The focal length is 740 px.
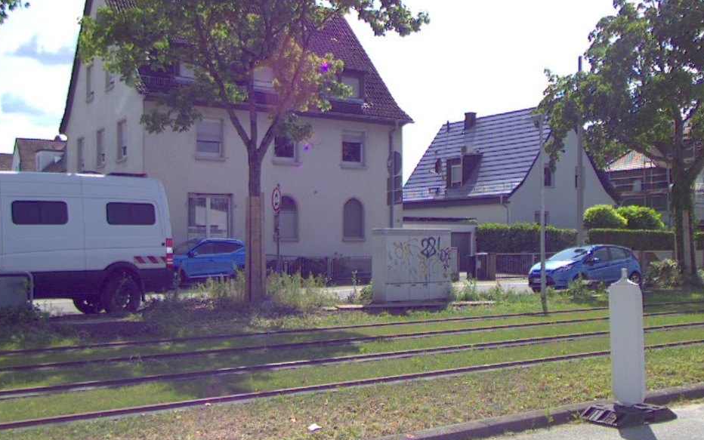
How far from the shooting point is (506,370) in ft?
30.2

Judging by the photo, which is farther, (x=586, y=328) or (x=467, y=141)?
(x=467, y=141)

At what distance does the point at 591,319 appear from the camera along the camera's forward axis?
48.4 ft

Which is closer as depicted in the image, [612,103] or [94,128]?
[612,103]

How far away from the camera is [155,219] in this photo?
586 inches

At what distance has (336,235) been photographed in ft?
102

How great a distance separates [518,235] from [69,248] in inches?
1048

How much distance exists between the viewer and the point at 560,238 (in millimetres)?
35083

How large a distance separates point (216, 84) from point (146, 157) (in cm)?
1103

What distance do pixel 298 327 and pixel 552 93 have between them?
18.4 meters

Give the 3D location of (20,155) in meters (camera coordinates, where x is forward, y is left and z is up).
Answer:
(63.74, 29.47, 5.57)

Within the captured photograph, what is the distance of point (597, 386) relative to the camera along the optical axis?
7.88 metres

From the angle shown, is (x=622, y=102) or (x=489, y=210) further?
(x=489, y=210)

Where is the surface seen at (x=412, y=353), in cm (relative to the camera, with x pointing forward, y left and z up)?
(1062, -82, -182)

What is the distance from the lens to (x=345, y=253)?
3148 centimetres

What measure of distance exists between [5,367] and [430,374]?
5.56 m

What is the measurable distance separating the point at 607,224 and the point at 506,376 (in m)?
29.6

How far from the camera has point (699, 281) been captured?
2434cm

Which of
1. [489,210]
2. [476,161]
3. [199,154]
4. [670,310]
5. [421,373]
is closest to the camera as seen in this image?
[421,373]

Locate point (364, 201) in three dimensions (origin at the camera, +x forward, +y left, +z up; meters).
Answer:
(32.19, -0.48, 0.74)

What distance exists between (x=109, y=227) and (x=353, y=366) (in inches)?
267

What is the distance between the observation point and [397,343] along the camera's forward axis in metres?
11.6

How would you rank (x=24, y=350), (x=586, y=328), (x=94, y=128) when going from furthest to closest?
(x=94, y=128) > (x=586, y=328) > (x=24, y=350)
